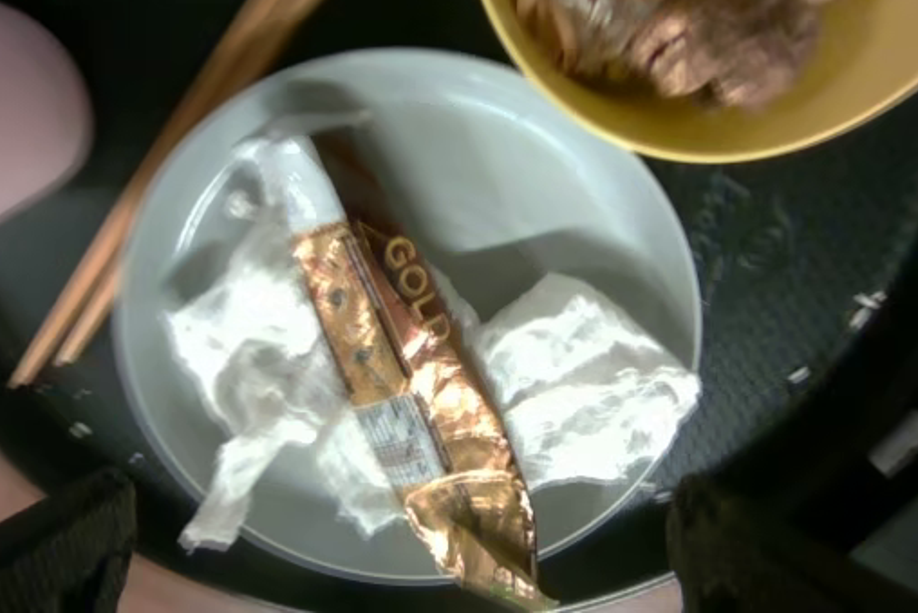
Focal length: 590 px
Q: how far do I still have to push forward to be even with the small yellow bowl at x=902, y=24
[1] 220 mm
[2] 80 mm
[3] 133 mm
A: 2
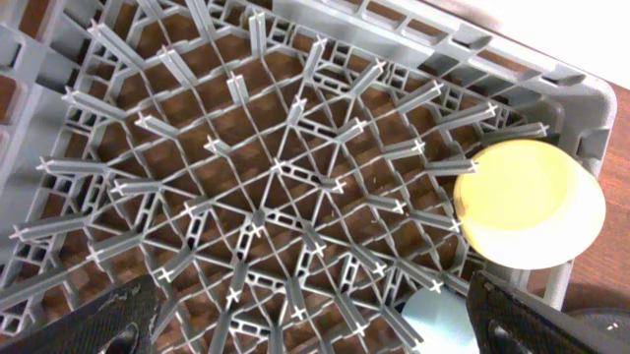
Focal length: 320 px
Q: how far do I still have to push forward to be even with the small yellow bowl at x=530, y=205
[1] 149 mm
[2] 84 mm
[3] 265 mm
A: 1
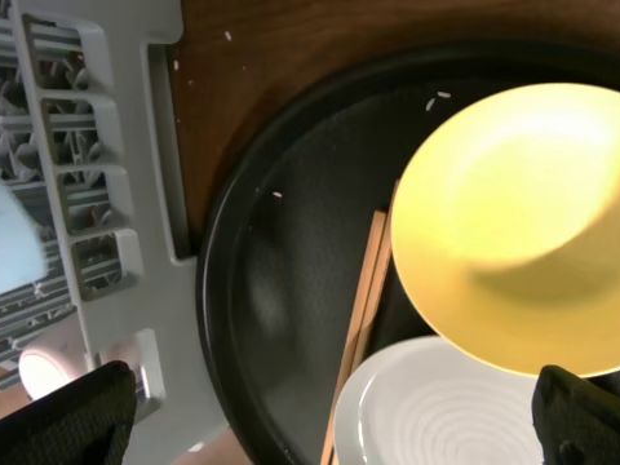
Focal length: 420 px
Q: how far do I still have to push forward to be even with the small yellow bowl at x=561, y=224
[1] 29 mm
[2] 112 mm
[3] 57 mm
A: 2
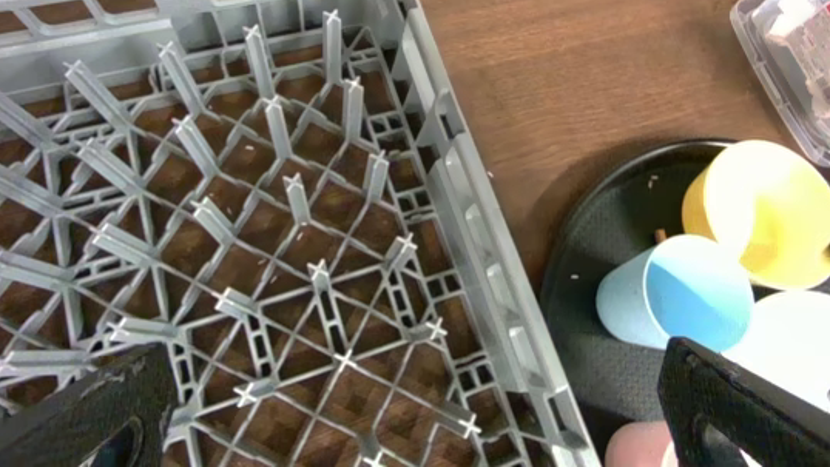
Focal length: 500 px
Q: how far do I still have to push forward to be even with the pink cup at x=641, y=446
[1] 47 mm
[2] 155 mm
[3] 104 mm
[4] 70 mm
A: 2
